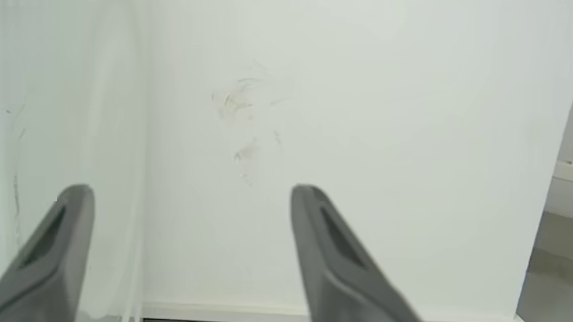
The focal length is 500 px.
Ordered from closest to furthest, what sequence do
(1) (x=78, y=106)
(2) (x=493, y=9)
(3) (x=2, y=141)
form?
(3) (x=2, y=141) → (1) (x=78, y=106) → (2) (x=493, y=9)

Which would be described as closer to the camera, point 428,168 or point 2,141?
point 2,141

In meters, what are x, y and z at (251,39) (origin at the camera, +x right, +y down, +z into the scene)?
(-0.059, -0.200, 0.833)

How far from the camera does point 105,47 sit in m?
0.384

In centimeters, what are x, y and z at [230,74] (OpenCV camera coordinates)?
(-9.6, -14.5, 84.5)

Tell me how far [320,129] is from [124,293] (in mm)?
450

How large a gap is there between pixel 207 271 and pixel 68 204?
87.4cm

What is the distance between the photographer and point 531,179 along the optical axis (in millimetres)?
959

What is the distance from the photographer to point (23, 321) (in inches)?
2.77

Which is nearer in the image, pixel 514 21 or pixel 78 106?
pixel 78 106

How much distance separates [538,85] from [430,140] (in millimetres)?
190

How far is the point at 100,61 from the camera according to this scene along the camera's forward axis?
1.189ft

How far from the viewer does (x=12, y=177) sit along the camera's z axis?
196mm

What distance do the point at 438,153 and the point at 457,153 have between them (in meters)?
0.033

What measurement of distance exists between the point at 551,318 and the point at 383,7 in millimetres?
798

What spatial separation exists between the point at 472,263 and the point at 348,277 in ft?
3.195

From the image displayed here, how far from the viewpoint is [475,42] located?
34.57 inches

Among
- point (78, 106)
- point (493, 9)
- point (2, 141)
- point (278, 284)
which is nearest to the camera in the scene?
point (2, 141)

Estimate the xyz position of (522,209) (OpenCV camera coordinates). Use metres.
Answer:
(0.407, 0.087, 0.974)

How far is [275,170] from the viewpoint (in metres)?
0.900

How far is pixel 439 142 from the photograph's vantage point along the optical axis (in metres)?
0.920

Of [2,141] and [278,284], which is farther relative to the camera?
[278,284]

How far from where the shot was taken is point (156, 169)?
874mm
